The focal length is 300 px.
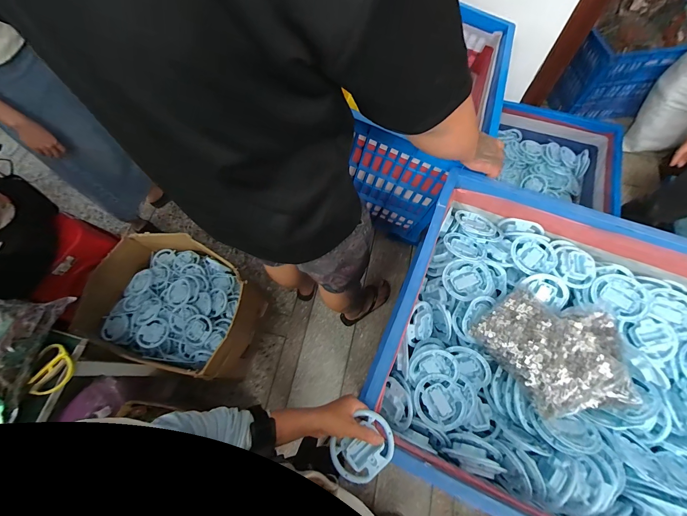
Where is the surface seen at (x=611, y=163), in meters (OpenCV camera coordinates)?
(1.058, -0.373, 1.187)

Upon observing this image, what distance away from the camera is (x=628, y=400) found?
1.880 ft

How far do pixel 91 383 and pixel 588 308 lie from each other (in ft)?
4.77

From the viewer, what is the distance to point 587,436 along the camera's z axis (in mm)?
568

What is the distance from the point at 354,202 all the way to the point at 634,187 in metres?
1.84

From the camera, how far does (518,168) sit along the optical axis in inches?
53.56

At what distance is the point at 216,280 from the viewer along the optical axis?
1.14m

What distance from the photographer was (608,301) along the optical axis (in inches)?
25.82

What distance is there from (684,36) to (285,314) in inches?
90.12

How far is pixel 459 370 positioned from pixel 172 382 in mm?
1044

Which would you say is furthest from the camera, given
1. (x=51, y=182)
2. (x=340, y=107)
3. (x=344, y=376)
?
(x=51, y=182)

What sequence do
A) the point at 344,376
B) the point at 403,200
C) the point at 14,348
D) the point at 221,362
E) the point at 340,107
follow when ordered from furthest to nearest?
1. the point at 344,376
2. the point at 221,362
3. the point at 403,200
4. the point at 14,348
5. the point at 340,107

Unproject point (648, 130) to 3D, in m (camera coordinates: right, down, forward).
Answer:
(1.548, -0.647, 1.529)

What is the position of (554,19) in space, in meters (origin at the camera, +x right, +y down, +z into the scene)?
(0.722, -0.815, 1.029)

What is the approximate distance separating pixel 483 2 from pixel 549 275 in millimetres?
1021

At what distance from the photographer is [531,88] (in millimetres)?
1254

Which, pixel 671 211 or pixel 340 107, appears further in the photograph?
pixel 671 211

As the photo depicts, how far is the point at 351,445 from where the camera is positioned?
473 mm

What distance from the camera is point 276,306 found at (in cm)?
140.9

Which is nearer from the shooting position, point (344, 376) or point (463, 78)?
point (463, 78)

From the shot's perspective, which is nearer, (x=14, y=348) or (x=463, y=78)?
(x=463, y=78)

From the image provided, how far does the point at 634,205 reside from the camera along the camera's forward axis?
44.42 inches

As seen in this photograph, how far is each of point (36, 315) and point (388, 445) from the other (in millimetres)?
754
